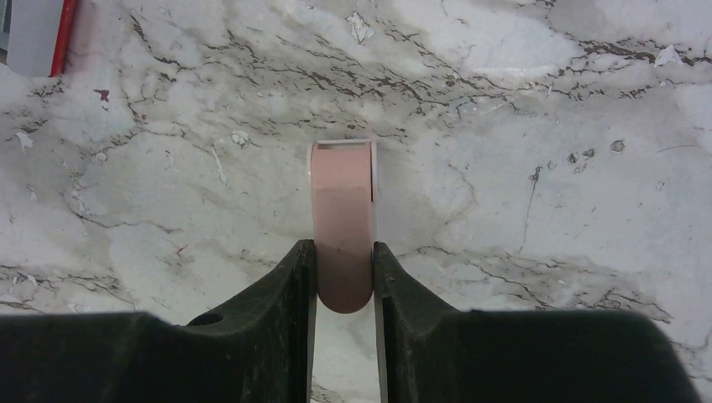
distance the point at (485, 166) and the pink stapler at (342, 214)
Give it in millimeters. I'd say 71 millimeters.
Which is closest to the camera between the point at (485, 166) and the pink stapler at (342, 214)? The pink stapler at (342, 214) is closer to the camera.
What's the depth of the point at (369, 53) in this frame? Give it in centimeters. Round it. It's 15 centimeters away.
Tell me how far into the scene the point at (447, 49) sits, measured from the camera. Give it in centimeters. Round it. It's 15 centimeters away.
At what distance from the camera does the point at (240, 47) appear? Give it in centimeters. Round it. The point at (240, 47) sits about 15 centimeters away.
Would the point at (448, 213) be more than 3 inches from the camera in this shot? Yes.
